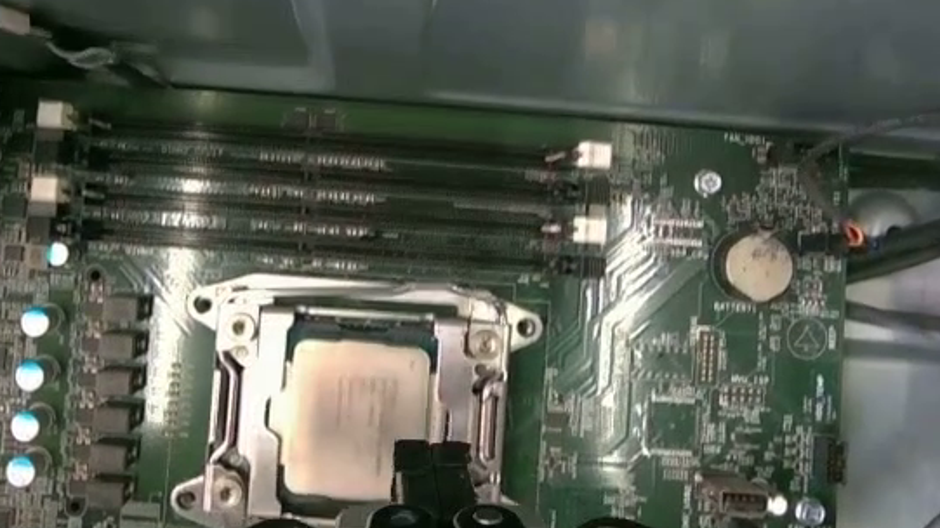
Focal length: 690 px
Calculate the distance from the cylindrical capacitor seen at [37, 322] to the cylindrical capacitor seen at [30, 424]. roughly 0.028 metres
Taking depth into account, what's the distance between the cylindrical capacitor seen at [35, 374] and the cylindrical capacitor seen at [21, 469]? roughly 0.026 metres
